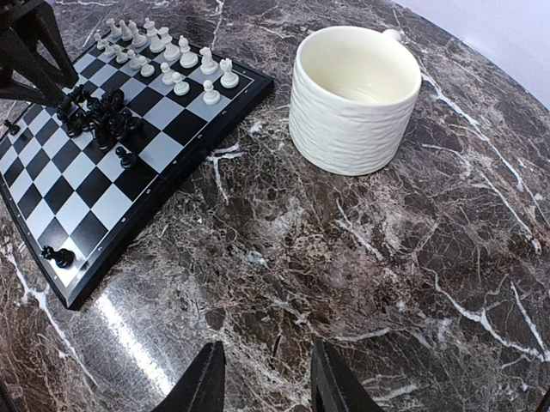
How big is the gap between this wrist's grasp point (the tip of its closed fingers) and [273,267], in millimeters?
125

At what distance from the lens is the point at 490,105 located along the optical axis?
26.7cm

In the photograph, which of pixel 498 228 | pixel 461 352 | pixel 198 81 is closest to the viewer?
pixel 461 352

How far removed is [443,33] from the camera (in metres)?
0.317

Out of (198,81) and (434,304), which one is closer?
(434,304)

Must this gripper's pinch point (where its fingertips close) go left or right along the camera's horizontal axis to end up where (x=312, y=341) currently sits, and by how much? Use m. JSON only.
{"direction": "right", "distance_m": 0.032}

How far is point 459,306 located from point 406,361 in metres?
0.063

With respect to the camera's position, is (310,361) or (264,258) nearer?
(310,361)

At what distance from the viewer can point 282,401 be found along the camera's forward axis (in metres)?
0.180

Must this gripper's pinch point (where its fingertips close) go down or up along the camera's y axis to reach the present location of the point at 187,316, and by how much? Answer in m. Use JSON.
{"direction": "down", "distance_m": 0.031}

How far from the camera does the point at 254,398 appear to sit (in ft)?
0.597

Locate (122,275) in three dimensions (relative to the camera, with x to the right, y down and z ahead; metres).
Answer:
(-0.121, 0.057, 0.222)

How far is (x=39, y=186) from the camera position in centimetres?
24.3

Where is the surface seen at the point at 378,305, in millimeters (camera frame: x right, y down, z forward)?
(83, 74, 202)

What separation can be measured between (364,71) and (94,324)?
12.27 inches

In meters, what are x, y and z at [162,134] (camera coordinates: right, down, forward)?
(-0.095, -0.066, 0.252)

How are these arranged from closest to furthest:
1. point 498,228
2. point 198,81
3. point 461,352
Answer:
point 461,352 → point 498,228 → point 198,81

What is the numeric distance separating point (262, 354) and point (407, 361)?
0.110 metres

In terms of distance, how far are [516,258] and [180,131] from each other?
0.333m

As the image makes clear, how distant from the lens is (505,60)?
11.77 inches

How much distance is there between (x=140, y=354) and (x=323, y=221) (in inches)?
7.12

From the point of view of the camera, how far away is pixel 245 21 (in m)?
0.337

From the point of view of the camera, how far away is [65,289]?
0.203 metres

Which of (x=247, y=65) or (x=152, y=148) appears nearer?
(x=152, y=148)

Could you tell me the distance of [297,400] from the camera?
180mm

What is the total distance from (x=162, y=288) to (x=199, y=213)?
69 millimetres

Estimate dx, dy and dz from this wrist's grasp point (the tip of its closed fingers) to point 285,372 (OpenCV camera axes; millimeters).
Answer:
(13, 67, 95)
